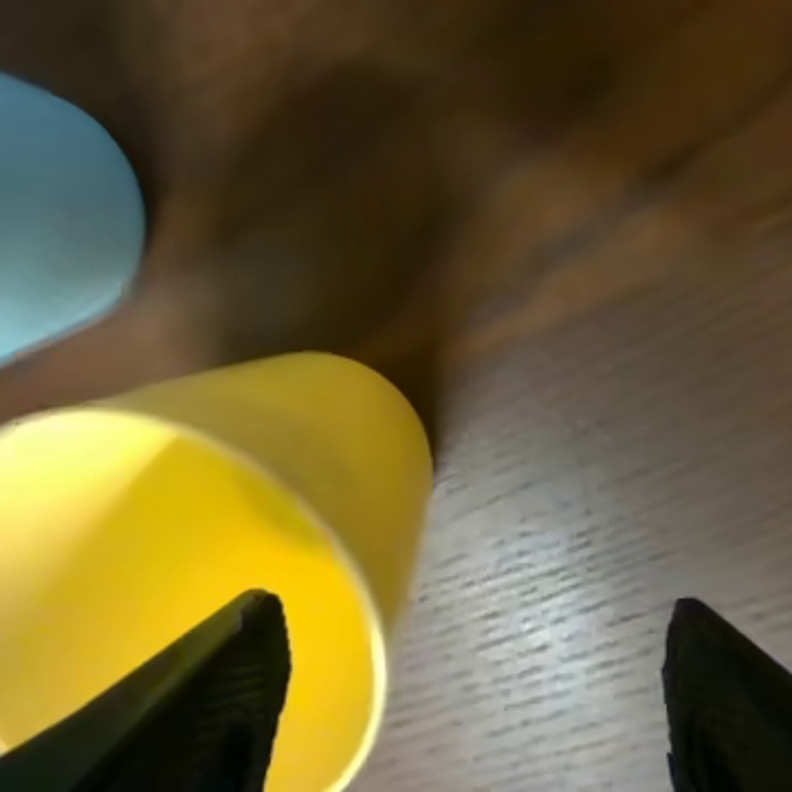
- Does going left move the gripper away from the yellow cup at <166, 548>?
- No.
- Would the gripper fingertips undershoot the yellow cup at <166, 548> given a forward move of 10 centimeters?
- No.
